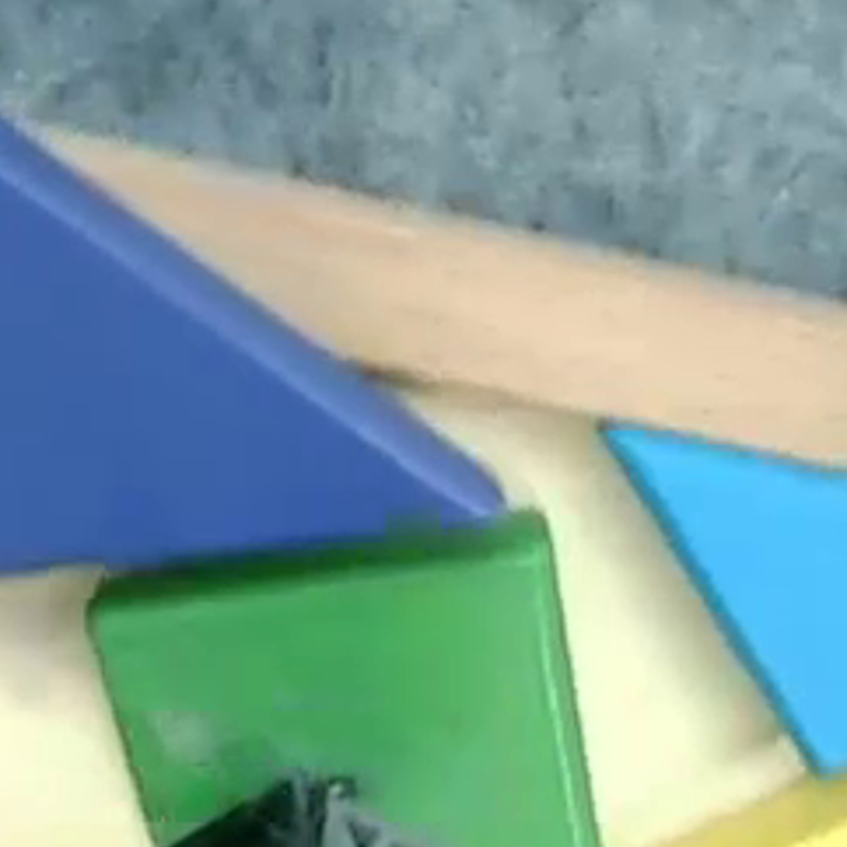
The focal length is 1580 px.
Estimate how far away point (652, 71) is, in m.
0.11
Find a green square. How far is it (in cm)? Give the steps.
Location: (390, 666)
Edge pixels: (139, 786), (574, 716)
Span in pixels = √((574 - 139)² + (786 - 716)²) = 441 px
True span ≈ 3.4 cm
Distance = focal length × true span / span in pixels = 1580 × 3.4 / 441 = 12.2 cm
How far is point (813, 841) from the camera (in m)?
0.12
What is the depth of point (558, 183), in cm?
11.1
